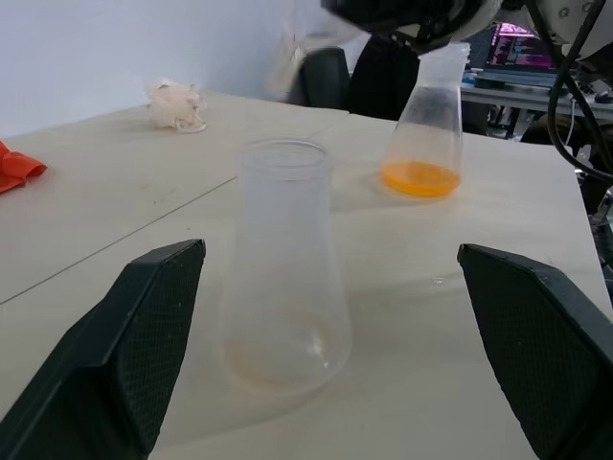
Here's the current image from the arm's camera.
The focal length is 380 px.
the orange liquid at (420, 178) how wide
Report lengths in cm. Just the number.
4.3
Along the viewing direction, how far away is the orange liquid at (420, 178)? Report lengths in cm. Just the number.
43.4
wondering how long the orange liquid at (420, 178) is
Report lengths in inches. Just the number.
3.6
